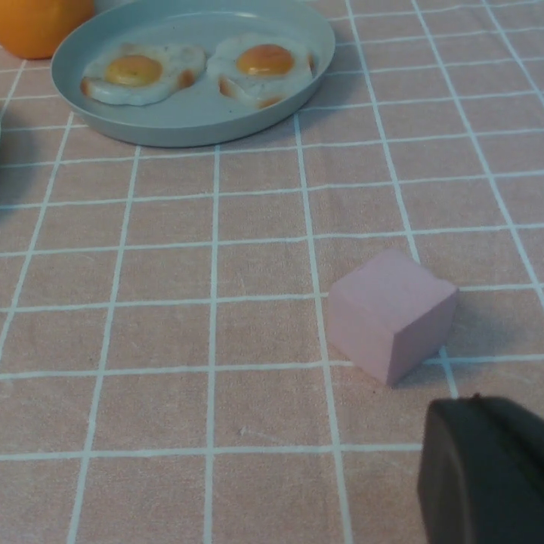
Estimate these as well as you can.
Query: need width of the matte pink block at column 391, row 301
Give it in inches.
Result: 2.0
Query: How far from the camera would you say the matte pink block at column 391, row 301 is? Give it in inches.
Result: 10.3
